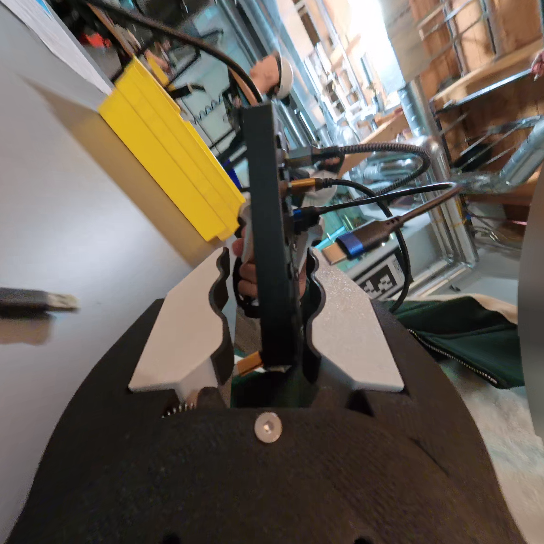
[INFO] distance from camera to the spot at (469, 333): 303 millimetres.
[INFO] nearest pick (the spot at (2, 16), the spot at (268, 322)): The spot at (268, 322).
[INFO] distance camera to the spot at (203, 208): 418 millimetres.
